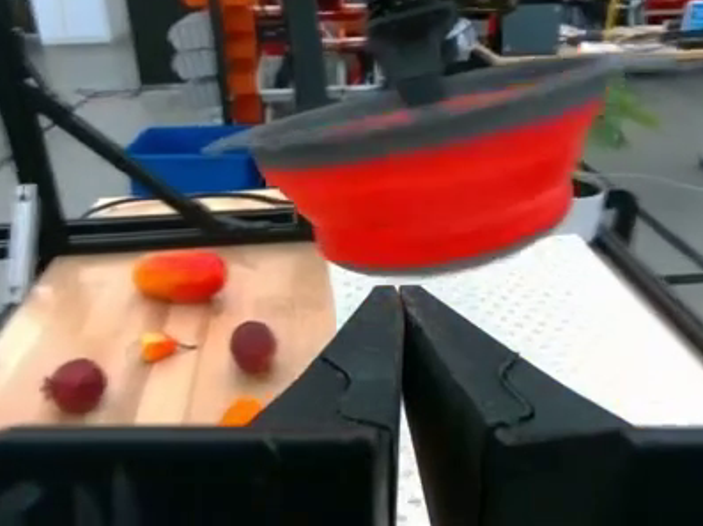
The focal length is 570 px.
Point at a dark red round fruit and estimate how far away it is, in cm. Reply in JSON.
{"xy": [75, 385], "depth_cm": 50.2}
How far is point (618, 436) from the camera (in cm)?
3.4
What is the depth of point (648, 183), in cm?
311.5
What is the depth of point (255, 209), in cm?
85.0
